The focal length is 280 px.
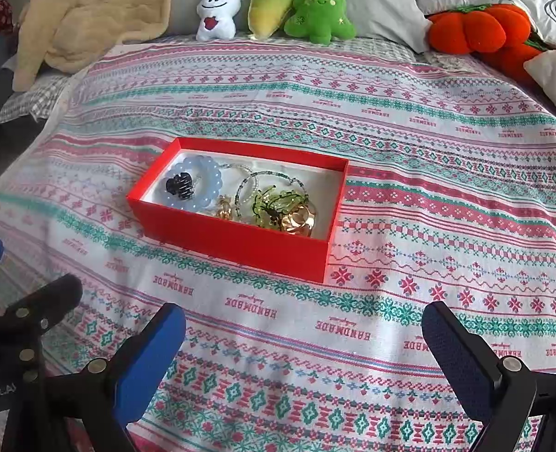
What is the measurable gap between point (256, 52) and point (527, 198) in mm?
487

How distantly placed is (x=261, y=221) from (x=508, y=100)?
0.41 metres

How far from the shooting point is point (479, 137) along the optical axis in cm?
31.2

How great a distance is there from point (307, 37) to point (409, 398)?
691mm

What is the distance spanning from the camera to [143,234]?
266 mm

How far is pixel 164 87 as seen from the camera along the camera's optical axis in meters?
0.45

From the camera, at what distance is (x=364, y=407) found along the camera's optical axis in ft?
0.52

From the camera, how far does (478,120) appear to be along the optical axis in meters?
0.32

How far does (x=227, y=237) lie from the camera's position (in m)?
0.21

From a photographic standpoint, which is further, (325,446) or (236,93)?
(236,93)

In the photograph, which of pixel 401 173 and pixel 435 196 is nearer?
pixel 435 196

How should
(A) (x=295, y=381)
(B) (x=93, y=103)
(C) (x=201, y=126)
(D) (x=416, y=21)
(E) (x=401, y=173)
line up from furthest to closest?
(D) (x=416, y=21), (B) (x=93, y=103), (C) (x=201, y=126), (E) (x=401, y=173), (A) (x=295, y=381)

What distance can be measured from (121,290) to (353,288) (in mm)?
201

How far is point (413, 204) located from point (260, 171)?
0.500 ft

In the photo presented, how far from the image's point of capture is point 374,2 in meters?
0.52

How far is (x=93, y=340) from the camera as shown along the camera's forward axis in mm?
190

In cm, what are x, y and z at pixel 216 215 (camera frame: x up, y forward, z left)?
(0.8, 22.8, 5.0)

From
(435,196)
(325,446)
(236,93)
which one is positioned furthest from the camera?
(236,93)

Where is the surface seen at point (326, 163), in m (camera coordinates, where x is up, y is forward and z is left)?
(0.055, 0.242, -0.042)

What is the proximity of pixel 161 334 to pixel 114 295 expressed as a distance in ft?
0.58

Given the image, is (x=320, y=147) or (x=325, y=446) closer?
(x=325, y=446)

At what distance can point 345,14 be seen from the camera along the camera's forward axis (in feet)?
1.69

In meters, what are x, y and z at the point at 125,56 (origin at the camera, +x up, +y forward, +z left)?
(0.397, 0.518, 0.374)
